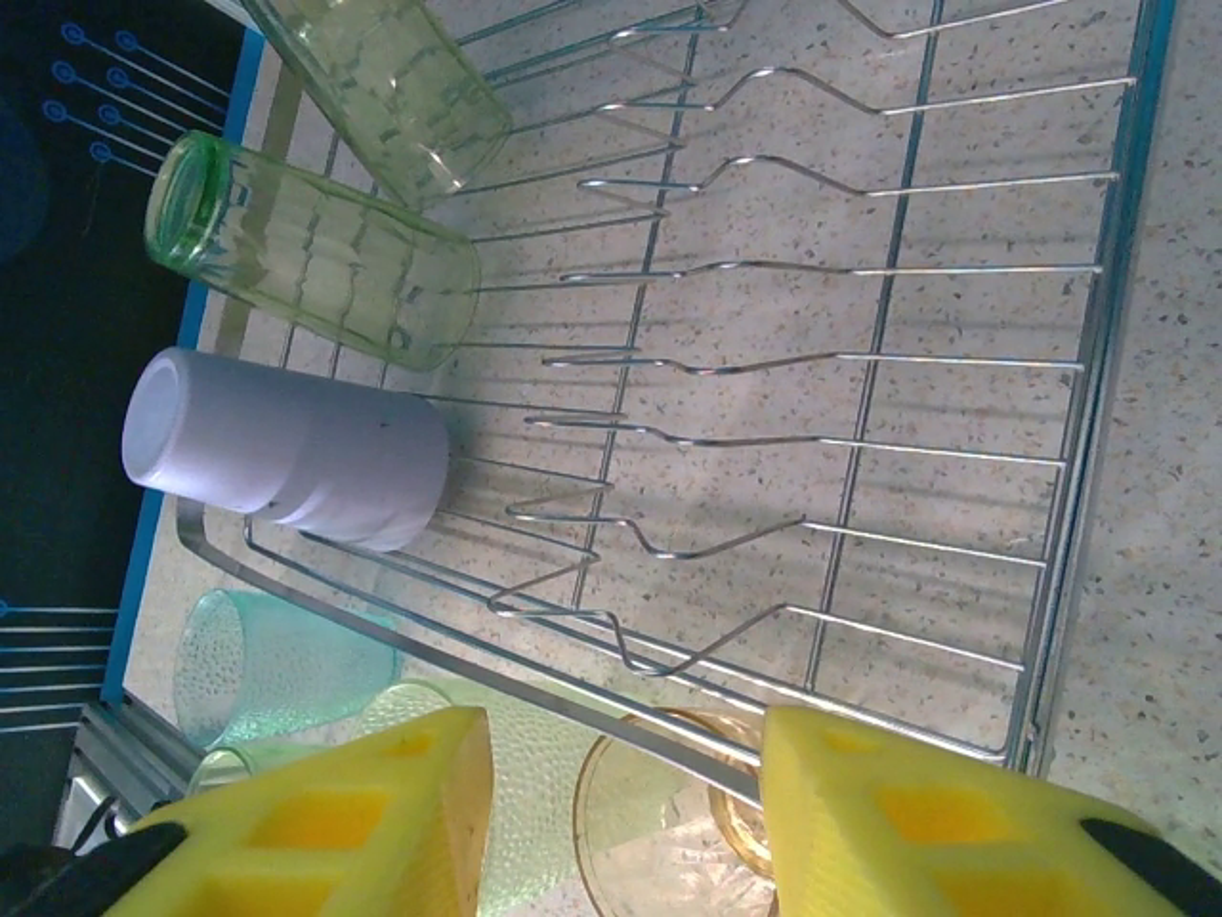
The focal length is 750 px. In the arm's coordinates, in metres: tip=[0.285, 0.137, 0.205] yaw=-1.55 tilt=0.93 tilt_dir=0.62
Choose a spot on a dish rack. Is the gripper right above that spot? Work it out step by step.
Dish rack: pixel (774, 390)
Where the gripper would land: (987, 692)
Error right in the image: about -0.067 m
Error up in the image: about 0.119 m
Image right, in the arm's axes = (cos(yaw), sin(yaw)) = (cos(-1.55), sin(-1.55)) = (0.021, -1.000)
Image up, in the arm's axes = (-sin(yaw), cos(yaw)) = (1.000, 0.021)
Move = error right * image right + error up * image up = -0.067 * (0.021, -1.000) + 0.119 * (1.000, 0.021) = (0.118, 0.069) m
Goal = tip + move = (0.285, 0.137) + (0.118, 0.069) = (0.403, 0.206) m
Length of the move = sqrt(0.118^2 + 0.069^2) = 0.137 m
Lined up (within 0.02 m)? 0.137 >= 0.02, so no
